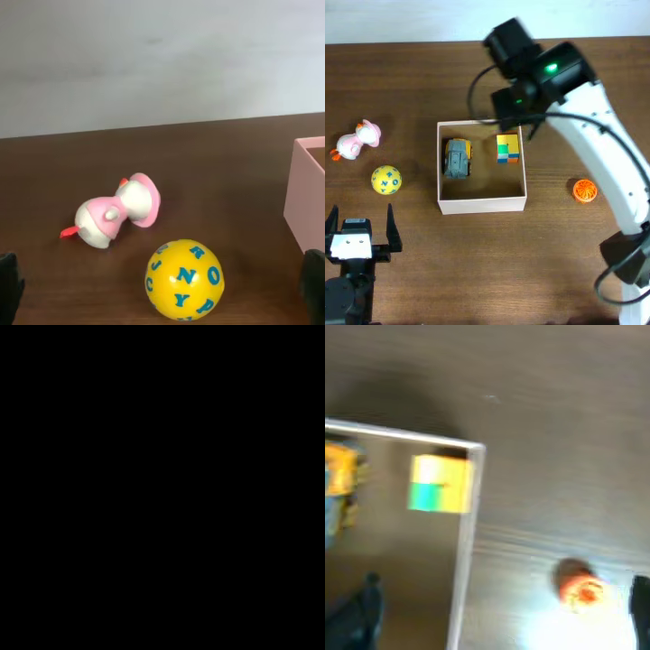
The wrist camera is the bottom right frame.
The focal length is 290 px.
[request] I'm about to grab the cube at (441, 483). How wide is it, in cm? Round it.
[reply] 6
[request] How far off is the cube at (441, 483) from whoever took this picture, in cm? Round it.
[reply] 27
